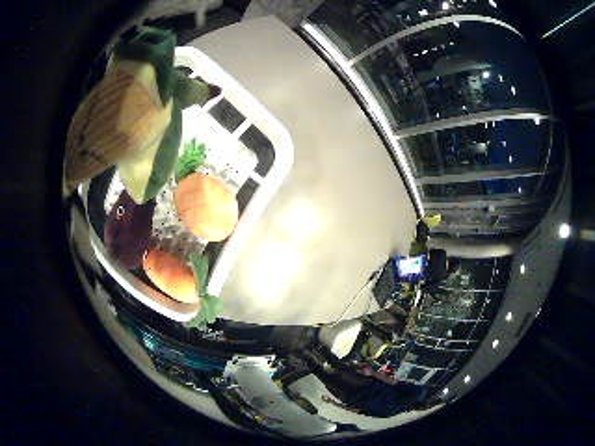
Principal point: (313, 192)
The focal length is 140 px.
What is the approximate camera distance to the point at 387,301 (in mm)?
790

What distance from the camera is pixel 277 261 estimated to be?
33.4cm

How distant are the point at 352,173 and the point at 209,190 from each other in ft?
1.609

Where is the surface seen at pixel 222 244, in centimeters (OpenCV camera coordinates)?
(-14.3, 8.9, 17.9)

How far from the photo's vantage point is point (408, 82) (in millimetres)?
2382

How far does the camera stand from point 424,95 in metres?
2.584

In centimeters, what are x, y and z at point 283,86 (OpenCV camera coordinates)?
(-9.8, -30.7, 36.6)

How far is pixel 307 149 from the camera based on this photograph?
16.34 inches

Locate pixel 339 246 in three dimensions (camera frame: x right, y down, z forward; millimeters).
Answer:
(87, 218, 482)

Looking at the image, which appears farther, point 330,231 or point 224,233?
point 330,231

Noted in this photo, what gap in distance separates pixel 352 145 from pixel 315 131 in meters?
0.196

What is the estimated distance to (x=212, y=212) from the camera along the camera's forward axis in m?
0.146

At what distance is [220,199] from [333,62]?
174.5 cm

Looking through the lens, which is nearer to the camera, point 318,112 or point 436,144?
point 318,112

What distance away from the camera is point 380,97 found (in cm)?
178.6

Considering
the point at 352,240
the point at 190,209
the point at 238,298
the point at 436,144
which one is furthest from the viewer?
the point at 436,144

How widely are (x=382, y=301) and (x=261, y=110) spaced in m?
1.175

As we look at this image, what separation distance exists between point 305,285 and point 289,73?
687 millimetres

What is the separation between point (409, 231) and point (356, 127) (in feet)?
3.555

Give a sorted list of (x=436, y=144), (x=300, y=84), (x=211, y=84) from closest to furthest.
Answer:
1. (x=211, y=84)
2. (x=300, y=84)
3. (x=436, y=144)

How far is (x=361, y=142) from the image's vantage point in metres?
0.604

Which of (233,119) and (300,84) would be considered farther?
(300,84)

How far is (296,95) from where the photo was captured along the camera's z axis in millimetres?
396
